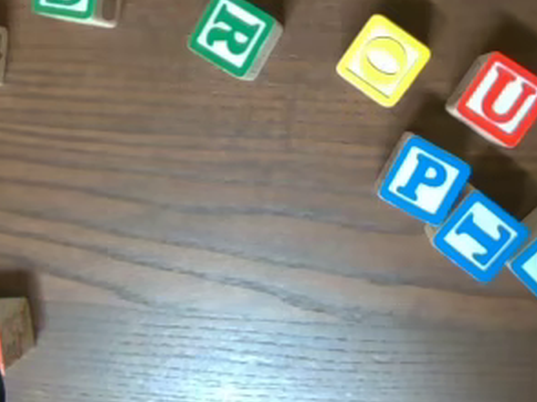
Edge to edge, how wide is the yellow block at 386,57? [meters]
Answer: 0.029
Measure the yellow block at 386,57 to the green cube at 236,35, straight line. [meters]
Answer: 0.065
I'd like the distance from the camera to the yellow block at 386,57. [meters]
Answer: 0.250
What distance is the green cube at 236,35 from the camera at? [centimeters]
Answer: 25.7
